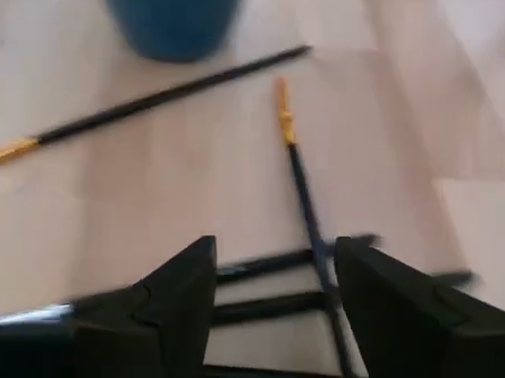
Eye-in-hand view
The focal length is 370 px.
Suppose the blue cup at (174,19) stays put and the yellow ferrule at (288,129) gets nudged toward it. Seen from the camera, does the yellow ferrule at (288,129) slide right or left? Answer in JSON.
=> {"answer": "left"}
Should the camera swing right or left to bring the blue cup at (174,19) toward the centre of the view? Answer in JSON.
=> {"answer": "left"}
